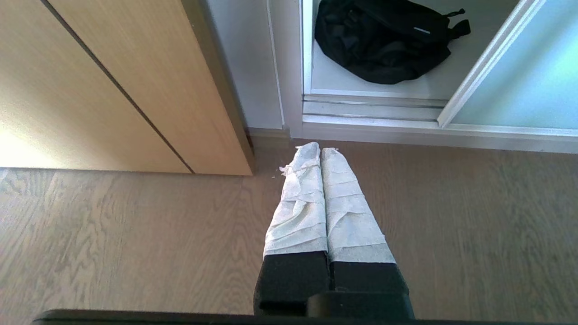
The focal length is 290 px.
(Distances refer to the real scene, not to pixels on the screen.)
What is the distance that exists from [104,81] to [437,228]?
29.30 inches

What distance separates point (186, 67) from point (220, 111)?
0.106 meters

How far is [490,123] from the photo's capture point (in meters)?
0.725

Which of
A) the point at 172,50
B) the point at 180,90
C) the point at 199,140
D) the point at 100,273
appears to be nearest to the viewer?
the point at 172,50

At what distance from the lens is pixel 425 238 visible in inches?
27.52

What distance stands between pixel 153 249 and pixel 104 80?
43.2cm

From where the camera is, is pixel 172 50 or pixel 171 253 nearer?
pixel 172 50

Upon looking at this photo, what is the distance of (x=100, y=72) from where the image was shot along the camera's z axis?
0.417 metres

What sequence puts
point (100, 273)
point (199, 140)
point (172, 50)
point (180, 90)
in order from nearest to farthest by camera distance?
point (172, 50)
point (180, 90)
point (199, 140)
point (100, 273)

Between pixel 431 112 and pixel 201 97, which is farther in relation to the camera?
pixel 431 112

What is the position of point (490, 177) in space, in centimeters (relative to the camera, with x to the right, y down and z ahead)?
(52.3, 2.5, 75.8)

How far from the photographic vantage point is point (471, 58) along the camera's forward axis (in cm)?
81.9

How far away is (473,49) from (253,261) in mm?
837

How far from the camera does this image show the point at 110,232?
73.0 cm

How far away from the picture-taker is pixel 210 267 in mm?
685

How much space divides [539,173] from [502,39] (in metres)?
0.456

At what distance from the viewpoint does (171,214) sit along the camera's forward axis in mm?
739

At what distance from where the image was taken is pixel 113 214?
2.448 ft

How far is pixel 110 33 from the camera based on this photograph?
0.352m

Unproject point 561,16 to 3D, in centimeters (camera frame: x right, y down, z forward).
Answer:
(41.8, -23.2, 44.9)

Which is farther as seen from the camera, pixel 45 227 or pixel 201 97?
pixel 45 227

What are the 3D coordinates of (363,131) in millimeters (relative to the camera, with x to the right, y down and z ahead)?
(196, -95, 782)

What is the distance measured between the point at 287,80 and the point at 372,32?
340 mm
